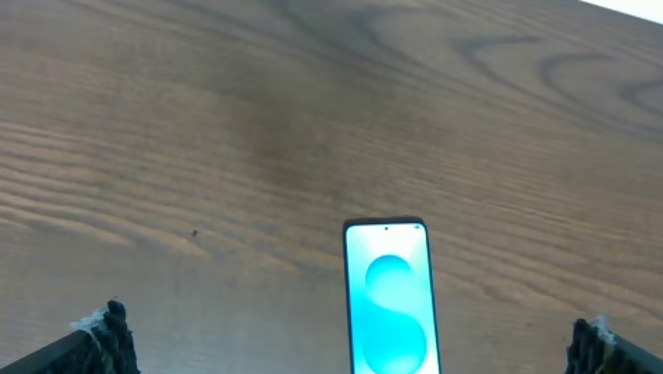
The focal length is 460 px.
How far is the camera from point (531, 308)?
0.41 m

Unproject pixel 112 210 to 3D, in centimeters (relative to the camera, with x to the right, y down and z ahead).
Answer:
(-17.5, 1.9, 37.4)

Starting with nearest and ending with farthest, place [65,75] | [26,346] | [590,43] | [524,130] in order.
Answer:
[26,346], [65,75], [524,130], [590,43]

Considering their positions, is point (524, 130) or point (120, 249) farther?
point (524, 130)

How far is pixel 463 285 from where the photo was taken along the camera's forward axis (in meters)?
0.41

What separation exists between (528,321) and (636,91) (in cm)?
29.5

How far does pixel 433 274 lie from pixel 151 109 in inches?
11.18

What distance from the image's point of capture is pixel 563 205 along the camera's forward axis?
44.3 centimetres

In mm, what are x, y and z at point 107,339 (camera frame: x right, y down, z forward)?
(-44, 30, 93)

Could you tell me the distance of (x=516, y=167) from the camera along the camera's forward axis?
44.4 centimetres

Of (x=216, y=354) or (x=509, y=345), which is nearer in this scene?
(x=216, y=354)

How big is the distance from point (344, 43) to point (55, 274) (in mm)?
317

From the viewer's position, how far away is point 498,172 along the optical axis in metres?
0.44

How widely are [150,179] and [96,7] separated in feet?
0.55

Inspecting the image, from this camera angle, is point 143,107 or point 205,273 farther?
point 143,107

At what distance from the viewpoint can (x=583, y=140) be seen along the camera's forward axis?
46.5 cm

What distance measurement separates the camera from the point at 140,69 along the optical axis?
1.334 ft

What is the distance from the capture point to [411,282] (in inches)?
15.37

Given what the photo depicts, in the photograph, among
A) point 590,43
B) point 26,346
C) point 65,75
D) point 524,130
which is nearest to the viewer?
point 26,346

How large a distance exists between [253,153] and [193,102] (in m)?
0.07

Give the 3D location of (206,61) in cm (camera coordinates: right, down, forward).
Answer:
(-11.2, -11.3, 41.8)

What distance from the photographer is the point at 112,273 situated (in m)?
0.36

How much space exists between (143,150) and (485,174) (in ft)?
1.02
